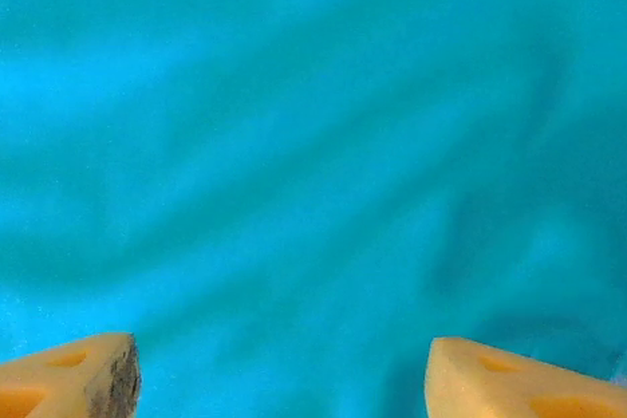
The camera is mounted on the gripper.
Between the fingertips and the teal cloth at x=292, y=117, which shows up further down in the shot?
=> the fingertips
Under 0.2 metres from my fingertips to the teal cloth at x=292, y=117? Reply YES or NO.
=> YES
